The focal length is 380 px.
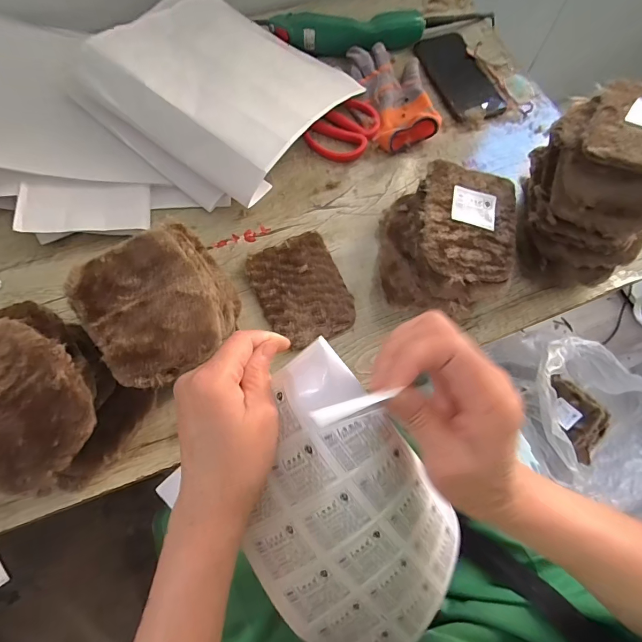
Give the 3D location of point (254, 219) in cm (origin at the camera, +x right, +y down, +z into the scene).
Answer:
(-8.1, -12.4, 45.7)

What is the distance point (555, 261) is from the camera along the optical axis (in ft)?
1.33

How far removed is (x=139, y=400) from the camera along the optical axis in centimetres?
33.3

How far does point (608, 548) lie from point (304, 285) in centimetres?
32.3

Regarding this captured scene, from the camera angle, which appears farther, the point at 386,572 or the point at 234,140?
the point at 234,140

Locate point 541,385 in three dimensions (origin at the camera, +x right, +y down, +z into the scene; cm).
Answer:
(30.4, 8.9, 52.1)

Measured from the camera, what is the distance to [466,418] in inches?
7.63

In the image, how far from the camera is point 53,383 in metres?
0.28

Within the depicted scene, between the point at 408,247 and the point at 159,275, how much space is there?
239 mm

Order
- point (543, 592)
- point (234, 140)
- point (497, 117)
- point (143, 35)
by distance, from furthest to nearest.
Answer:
point (497, 117), point (143, 35), point (234, 140), point (543, 592)

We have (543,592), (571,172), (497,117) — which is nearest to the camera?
(543,592)

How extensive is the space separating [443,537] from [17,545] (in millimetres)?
662

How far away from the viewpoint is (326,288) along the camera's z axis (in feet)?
1.36

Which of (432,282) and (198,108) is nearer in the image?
(432,282)

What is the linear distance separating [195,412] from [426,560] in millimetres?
213

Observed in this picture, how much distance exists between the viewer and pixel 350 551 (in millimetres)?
257

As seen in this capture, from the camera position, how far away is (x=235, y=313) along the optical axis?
0.36 metres

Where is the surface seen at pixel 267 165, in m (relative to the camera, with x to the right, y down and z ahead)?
(-0.058, -0.169, 0.409)

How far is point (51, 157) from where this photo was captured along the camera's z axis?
1.459 ft

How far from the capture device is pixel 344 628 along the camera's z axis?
0.27m

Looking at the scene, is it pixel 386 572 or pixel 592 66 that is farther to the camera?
pixel 592 66

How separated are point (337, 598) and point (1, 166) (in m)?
0.55

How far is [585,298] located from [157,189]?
1.692 ft
